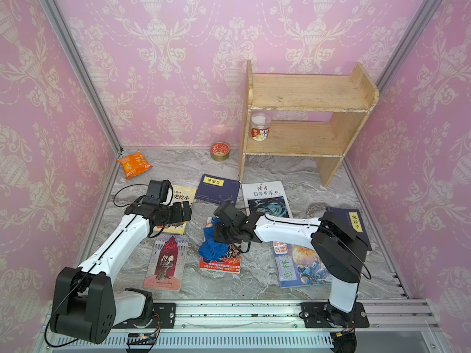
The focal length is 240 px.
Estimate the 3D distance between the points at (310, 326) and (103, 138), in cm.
113.7
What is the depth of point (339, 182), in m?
1.10
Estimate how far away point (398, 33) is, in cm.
83.8
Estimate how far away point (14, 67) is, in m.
0.64
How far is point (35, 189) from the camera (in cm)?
71.8
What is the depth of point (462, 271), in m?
0.66
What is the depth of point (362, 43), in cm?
86.3
